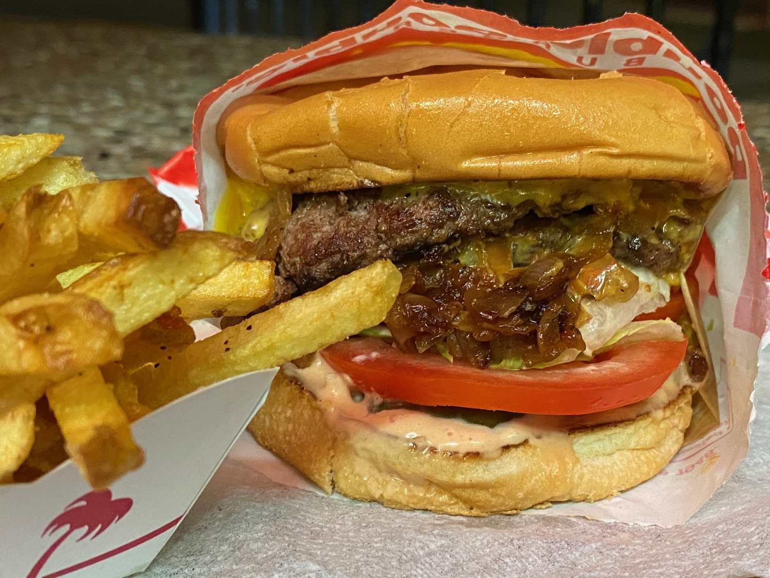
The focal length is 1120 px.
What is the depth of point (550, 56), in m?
0.244
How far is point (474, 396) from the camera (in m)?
0.224
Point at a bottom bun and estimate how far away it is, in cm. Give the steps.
Position in the image: (467, 471)
Edges: (258, 441), (661, 465)
Size in pixels = sqrt((661 - 258)**2 + (465 - 441)**2) = 404 px
Actual size ~ 8.5 cm
Depth = focal length * actual size / size in pixels = 1120 * 8.5 / 404 = 23.6 cm
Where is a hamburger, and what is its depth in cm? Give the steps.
Position in the image: (483, 280)
Edges: (218, 129), (688, 399)
Size in pixels = sqrt((688 - 218)**2 + (399 - 129)**2) = 542 px
Actual size ~ 11.2 cm
Depth = focal length * actual size / size in pixels = 1120 * 11.2 / 542 = 23.1 cm
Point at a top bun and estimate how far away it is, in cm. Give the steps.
Position in the image: (477, 135)
Edges: (223, 138), (712, 131)
Size in pixels = sqrt((712 - 223)**2 + (138 - 131)**2) = 489 px
Actual size ~ 9.8 cm
Depth = focal length * actual size / size in pixels = 1120 * 9.8 / 489 = 22.4 cm
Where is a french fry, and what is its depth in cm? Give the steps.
Position in the image: (276, 335)
Edges: (140, 393), (399, 282)
Size in pixels = sqrt((399 - 140)**2 + (393 - 282)**2) = 282 px
Actual size ~ 4.7 cm
Depth = focal length * actual size / size in pixels = 1120 * 4.7 / 282 = 18.7 cm
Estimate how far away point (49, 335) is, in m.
0.159
